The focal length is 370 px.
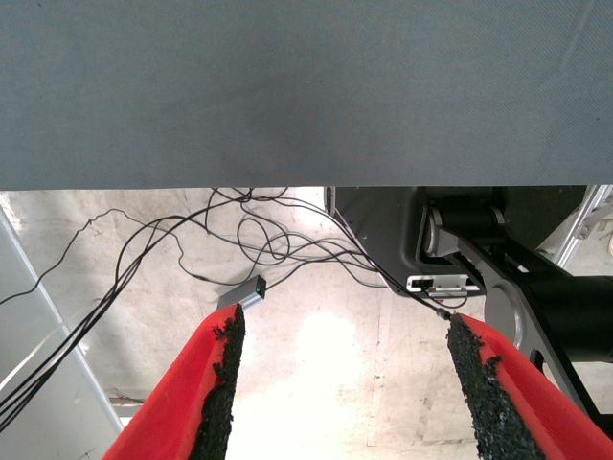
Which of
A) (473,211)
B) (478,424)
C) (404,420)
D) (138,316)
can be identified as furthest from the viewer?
(404,420)

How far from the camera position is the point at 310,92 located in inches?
7.86

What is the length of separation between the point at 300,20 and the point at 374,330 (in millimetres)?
1542

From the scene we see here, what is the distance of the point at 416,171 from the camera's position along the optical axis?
8.93 inches

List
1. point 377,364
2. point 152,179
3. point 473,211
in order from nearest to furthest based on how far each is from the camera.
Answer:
point 152,179
point 473,211
point 377,364

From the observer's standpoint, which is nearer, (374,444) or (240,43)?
(240,43)

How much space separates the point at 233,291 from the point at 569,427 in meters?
1.429

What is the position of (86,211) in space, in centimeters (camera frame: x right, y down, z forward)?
(-76.2, -7.5, 124.5)

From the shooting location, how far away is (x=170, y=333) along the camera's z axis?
160.6 cm

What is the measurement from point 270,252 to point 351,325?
0.508 m

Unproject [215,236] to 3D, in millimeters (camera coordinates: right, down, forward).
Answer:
(-341, 9, 1313)

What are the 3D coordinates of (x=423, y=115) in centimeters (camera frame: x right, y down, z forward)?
(6.2, -6.6, 20.8)

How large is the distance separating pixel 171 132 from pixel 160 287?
1367mm

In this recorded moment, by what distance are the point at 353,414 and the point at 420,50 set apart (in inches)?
82.84

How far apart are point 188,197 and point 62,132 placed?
1.047 metres

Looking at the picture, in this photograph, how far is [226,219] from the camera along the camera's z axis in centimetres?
127.3

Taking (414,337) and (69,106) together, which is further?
(414,337)

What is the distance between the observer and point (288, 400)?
191.1 cm

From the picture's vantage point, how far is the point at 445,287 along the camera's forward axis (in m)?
1.021

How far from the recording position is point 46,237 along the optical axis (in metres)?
1.303

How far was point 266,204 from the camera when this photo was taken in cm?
124.4

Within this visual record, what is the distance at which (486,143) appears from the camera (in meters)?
0.218

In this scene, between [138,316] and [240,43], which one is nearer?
[240,43]
